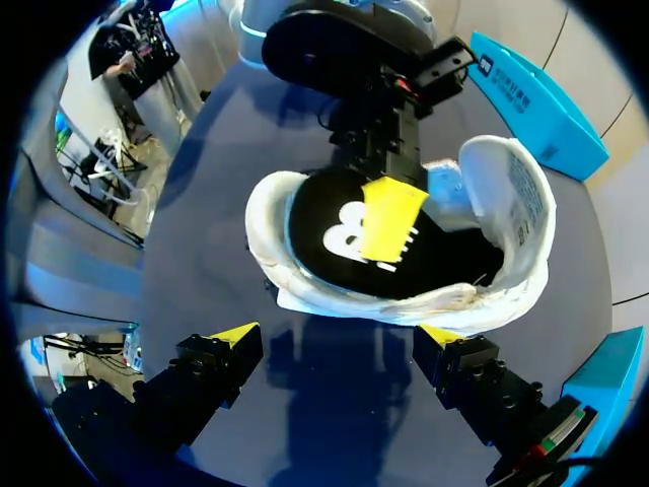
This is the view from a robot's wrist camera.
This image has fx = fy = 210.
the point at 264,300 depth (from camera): 19.8 cm
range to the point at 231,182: 24.1 cm
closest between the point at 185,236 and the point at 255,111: the point at 185,236
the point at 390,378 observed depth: 17.3 cm
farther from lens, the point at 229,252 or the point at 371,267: the point at 229,252
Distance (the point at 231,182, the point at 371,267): 22.6 cm
